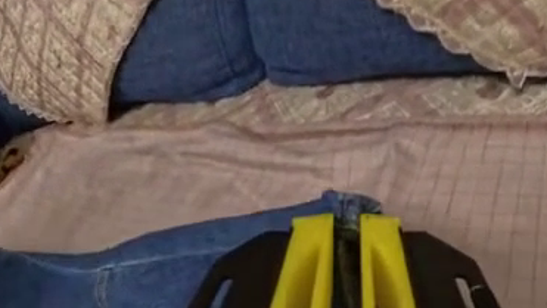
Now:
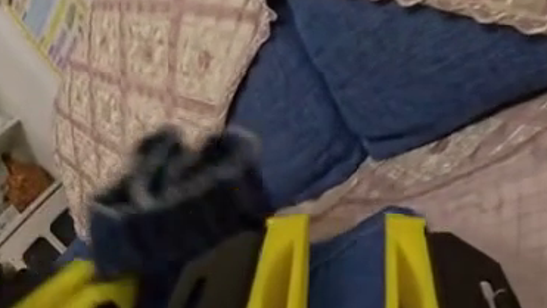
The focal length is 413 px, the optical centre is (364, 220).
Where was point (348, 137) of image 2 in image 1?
[252, 57]
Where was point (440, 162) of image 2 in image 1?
[317, 109]
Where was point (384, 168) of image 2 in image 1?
[274, 95]
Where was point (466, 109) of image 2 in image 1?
[355, 70]
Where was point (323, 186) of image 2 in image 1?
[220, 94]
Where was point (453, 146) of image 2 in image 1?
[335, 97]
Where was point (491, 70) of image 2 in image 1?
[380, 46]
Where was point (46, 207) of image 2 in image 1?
out of view
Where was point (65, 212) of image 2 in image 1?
out of view
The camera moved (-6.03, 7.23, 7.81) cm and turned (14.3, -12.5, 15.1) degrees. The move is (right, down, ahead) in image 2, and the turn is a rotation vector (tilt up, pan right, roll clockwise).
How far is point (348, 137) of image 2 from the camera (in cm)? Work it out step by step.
Same point in image 1: (252, 57)
Lens distortion: too large to triangulate
Depth: about 71.9 cm
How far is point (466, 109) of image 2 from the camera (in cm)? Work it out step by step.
Same point in image 1: (355, 70)
Lens distortion: too large to triangulate
Depth: about 53.5 cm
